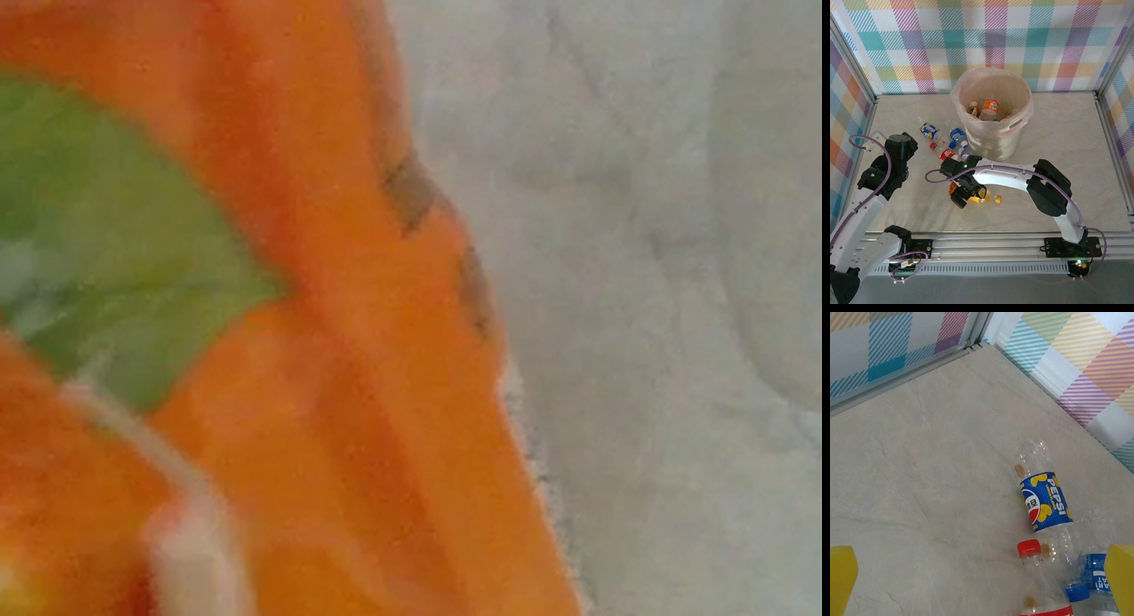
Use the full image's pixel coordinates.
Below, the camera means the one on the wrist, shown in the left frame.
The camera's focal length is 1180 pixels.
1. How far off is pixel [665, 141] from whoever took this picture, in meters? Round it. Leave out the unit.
0.12
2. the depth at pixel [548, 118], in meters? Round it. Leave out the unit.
0.11
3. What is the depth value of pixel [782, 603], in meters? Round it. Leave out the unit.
0.13
